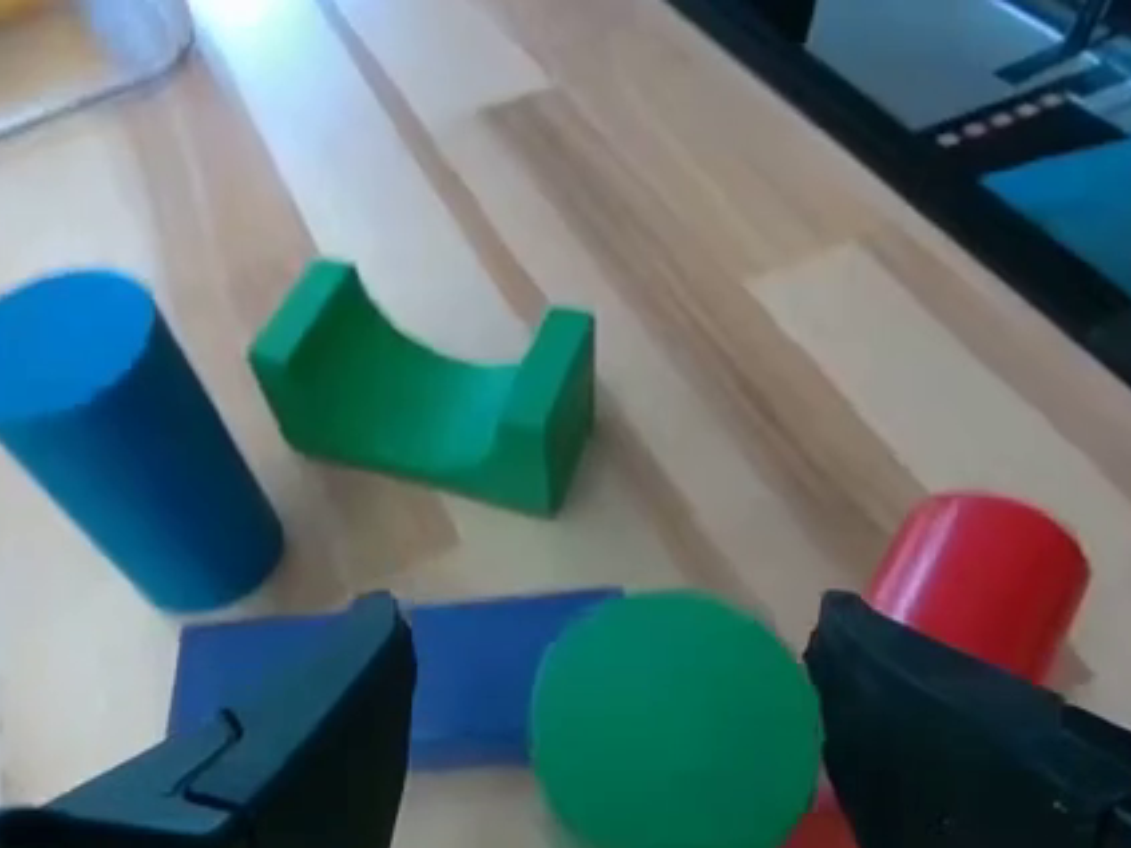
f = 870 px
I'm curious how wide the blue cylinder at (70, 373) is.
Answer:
2.8 centimeters
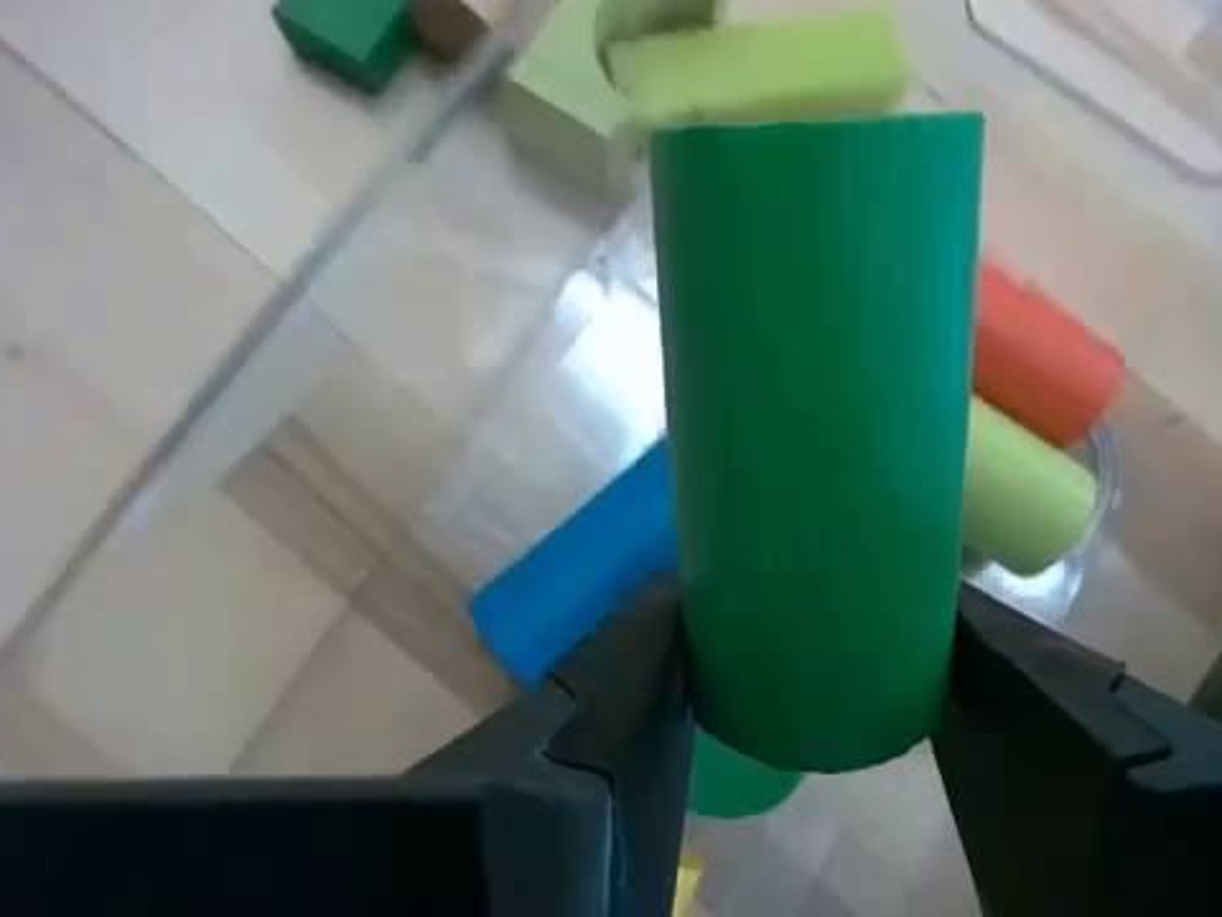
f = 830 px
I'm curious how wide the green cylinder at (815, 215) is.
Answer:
2.8 centimeters
